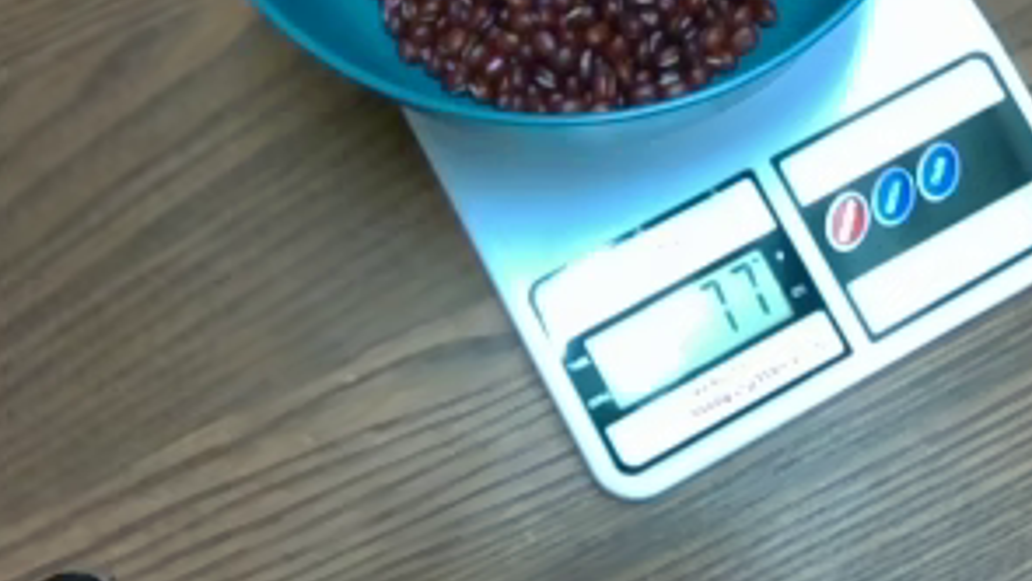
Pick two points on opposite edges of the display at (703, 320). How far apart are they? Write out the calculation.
Real size ≈ 5.2 cm
Edges: (603, 374), (779, 280)
Size in the image = √((779 − 603)² + (374 − 280)²) = 200 px
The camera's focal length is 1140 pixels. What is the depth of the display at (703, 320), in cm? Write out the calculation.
Distance from the camera = focal length × real size ÷ size in the image = 1140 × 5.2 ÷ 200 = 29.6 cm
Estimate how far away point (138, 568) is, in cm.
29.8
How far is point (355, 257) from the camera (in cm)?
31.9
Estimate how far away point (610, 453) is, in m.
0.29
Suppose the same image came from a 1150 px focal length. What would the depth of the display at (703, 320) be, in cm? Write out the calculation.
Distance from the camera = focal length × real size ÷ size in the image = 1150 × 5.2 ÷ 200 = 29.9 cm
